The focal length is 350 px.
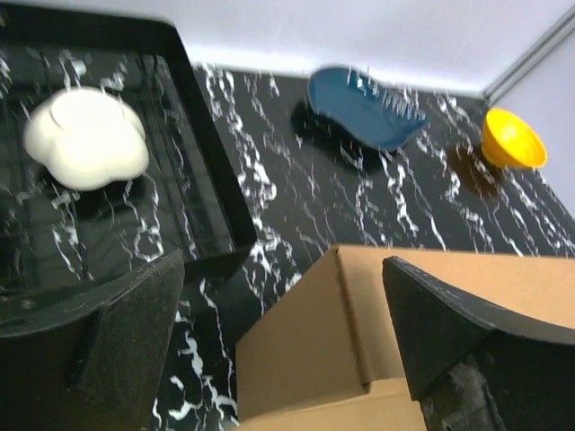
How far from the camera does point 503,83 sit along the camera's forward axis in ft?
2.468

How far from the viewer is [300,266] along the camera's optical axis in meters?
0.363

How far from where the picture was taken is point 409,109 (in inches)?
21.69

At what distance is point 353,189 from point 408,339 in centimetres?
34.8

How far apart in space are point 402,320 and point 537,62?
82.2 cm

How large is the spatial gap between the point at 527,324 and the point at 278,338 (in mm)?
161

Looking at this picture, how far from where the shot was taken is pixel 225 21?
1.474 ft

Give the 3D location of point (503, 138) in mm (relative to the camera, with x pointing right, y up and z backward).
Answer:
(382, 142, -617)

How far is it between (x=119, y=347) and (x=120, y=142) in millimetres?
251

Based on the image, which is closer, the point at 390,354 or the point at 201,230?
the point at 390,354

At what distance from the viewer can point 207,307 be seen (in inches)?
12.10

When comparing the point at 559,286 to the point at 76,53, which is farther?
the point at 76,53

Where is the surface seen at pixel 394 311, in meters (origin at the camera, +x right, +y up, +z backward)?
(0.039, -0.034, -0.127)

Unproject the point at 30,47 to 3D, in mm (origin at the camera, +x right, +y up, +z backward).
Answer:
(-264, 175, -354)

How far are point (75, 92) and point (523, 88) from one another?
82.2 cm

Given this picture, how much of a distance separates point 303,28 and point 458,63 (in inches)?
14.08

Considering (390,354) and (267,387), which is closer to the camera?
(390,354)

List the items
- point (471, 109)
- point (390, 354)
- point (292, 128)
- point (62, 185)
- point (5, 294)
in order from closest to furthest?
point (390, 354)
point (5, 294)
point (62, 185)
point (292, 128)
point (471, 109)

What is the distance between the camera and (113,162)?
296 millimetres

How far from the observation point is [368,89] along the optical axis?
0.543 m

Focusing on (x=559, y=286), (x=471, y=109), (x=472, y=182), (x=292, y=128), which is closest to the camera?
(x=559, y=286)

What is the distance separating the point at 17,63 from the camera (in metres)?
0.358

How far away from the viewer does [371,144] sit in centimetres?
46.8
